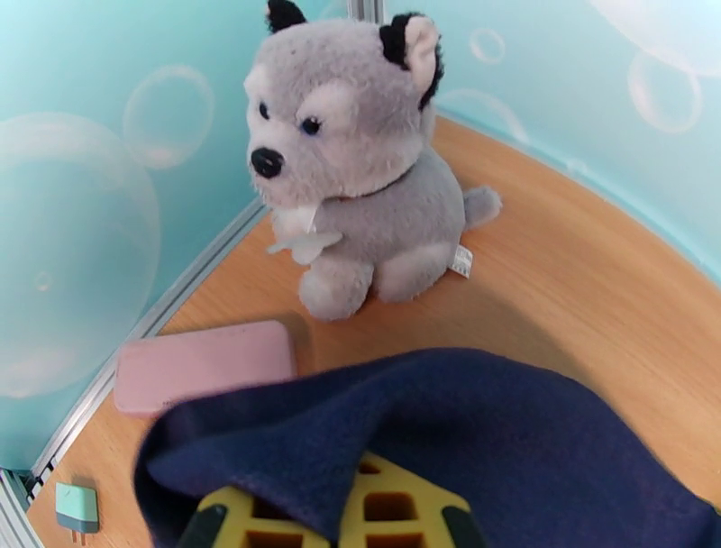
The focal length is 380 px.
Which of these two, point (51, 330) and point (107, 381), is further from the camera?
point (107, 381)

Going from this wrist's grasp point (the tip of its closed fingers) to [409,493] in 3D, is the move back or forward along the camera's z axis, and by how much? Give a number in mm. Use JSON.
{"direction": "back", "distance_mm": 24}

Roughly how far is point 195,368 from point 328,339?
111 mm

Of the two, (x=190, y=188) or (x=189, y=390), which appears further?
(x=190, y=188)

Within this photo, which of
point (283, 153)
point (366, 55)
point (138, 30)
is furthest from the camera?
point (138, 30)

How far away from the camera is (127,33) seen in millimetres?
214

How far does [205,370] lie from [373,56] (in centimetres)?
24.2

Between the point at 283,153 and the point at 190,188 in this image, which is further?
the point at 190,188

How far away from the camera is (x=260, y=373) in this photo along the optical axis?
0.268 metres

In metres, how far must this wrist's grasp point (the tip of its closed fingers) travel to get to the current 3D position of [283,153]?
0.147

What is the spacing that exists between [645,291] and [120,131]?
1.764 feet

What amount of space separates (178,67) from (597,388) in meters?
0.468

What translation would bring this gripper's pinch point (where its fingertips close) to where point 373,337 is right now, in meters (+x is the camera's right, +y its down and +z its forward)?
(0.026, 0.001, 0.217)

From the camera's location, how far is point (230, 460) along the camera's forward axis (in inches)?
2.68

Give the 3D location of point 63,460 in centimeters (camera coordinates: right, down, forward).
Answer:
(-27.3, 18.1, 25.8)

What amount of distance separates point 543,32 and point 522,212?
0.214 metres

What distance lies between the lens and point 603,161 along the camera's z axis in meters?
0.366

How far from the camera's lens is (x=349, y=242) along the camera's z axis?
9.51 inches

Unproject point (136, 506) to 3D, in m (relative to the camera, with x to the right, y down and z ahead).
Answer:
(-0.174, 0.197, 0.240)

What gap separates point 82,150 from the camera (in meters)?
0.240

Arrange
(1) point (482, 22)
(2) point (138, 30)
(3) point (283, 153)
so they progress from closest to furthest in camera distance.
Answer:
(3) point (283, 153) → (2) point (138, 30) → (1) point (482, 22)

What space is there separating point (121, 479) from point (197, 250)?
0.891ft

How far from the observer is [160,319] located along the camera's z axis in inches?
14.97

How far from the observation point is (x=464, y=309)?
0.312 meters

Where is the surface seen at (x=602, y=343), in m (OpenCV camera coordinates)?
(0.245, 0.061, 0.279)

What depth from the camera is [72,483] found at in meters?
0.246

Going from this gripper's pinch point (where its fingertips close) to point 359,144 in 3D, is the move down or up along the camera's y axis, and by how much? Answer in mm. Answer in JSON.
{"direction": "up", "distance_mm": 115}
